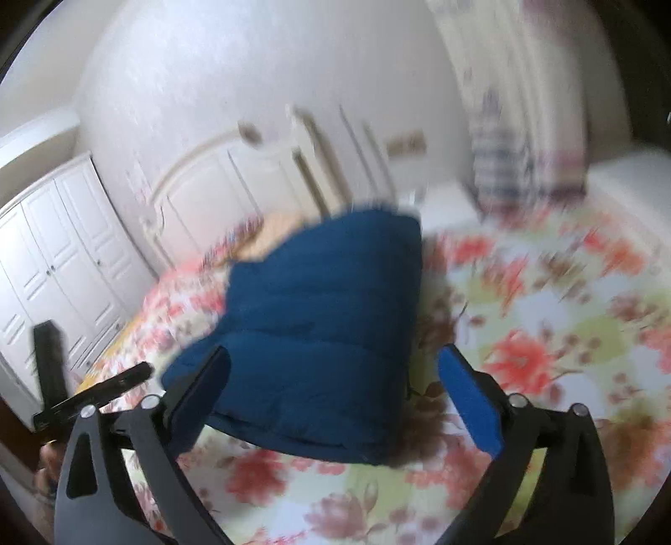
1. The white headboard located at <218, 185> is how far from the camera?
50.2 in
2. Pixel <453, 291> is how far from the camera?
12.2 in
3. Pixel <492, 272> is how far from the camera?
11.9 in
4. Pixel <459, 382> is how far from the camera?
3.6 in
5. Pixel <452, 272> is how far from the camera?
13.4 in
